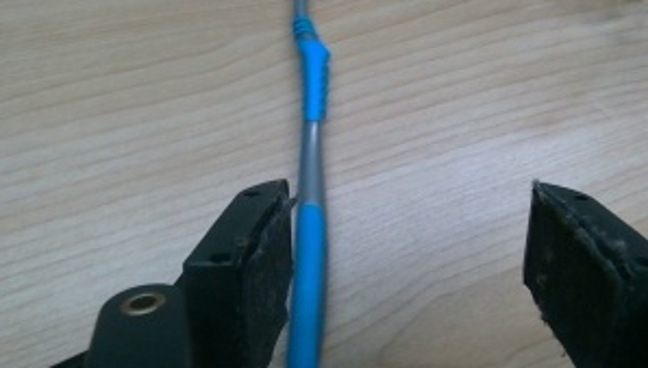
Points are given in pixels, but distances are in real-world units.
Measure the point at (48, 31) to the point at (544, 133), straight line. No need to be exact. Straight line: 7 inches.
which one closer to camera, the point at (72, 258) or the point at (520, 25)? The nearer one is the point at (72, 258).
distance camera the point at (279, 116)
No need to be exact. The point at (279, 116) sits about 7 inches away.
